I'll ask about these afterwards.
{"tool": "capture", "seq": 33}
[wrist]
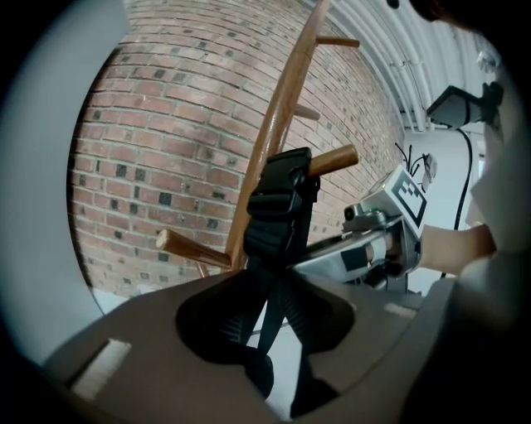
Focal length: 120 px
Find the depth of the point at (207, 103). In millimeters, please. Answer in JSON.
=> {"result_mm": 307}
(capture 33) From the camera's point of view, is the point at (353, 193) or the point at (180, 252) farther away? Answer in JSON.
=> {"result": "point at (353, 193)"}
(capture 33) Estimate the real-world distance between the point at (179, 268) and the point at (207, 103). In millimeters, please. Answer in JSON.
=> {"result_mm": 627}
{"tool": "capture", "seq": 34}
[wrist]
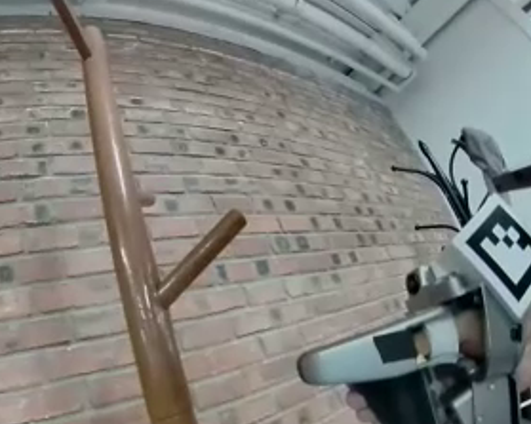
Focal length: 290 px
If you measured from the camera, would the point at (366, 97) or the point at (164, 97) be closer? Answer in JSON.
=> {"result": "point at (164, 97)"}
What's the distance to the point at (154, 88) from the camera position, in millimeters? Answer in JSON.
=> {"result_mm": 830}
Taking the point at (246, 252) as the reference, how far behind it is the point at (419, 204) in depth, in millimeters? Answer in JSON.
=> {"result_mm": 824}
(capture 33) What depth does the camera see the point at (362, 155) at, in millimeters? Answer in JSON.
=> {"result_mm": 667}
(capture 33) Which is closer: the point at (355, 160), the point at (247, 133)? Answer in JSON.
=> {"result": "point at (355, 160)"}
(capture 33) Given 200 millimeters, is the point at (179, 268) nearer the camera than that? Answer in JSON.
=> {"result": false}
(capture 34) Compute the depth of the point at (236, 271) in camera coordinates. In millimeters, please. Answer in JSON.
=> {"result_mm": 621}
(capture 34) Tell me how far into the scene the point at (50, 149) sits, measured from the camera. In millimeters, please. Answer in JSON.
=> {"result_mm": 534}
